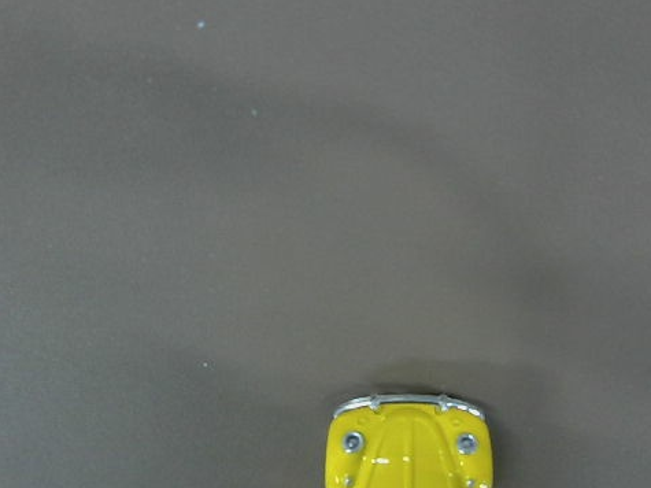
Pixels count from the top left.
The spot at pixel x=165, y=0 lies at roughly 0.14 meters from the camera.
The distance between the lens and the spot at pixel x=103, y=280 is 0.18 meters.
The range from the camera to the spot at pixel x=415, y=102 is 0.15 meters.
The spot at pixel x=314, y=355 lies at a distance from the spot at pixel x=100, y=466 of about 0.08 meters.
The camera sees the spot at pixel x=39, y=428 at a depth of 0.20 meters.
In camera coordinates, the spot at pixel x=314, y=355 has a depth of 0.18 meters.
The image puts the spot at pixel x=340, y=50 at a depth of 0.14 meters.
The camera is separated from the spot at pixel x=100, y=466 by 0.21 meters.
